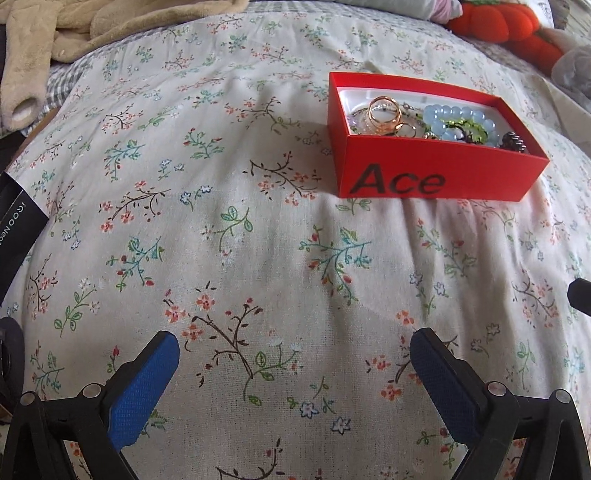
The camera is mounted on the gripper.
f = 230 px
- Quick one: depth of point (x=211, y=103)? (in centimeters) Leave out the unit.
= 24.6
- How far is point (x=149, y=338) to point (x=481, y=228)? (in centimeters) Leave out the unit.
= 23.5
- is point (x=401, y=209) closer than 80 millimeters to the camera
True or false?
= false
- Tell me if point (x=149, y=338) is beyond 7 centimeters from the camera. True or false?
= true
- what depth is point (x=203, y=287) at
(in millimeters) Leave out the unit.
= 152
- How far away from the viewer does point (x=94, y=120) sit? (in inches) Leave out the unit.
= 9.6
